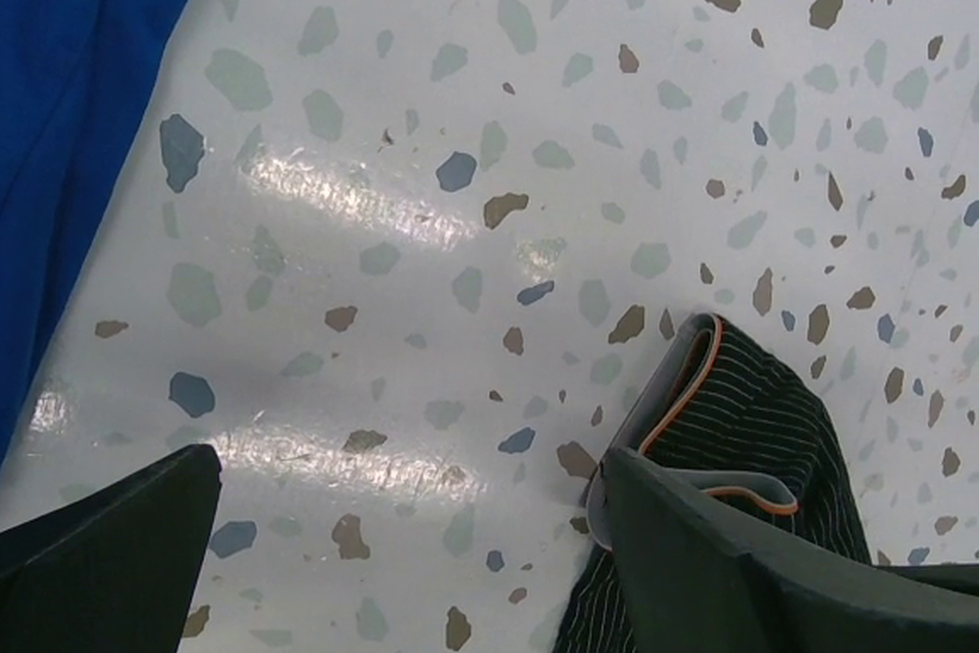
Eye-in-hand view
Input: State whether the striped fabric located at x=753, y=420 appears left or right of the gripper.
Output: Right, as far as I can tell.
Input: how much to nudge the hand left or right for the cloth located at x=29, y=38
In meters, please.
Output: Close to 0.090 m left.
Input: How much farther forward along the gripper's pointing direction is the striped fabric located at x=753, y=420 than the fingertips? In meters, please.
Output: The striped fabric located at x=753, y=420: 0.085 m.
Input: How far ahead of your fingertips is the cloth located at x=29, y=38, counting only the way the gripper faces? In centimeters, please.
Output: 7.9 cm more.
